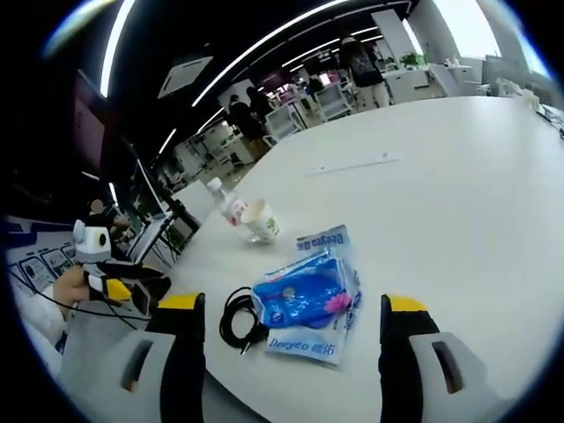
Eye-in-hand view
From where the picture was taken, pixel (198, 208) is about 2.07 metres away.
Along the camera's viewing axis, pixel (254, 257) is 0.41 metres out.
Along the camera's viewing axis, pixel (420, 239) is 0.23 metres out.
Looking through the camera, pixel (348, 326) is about 0.19 metres away.
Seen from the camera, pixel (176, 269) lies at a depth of 0.57 metres.
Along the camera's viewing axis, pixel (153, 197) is 0.56 metres out.
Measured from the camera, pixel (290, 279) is 0.25 metres away.
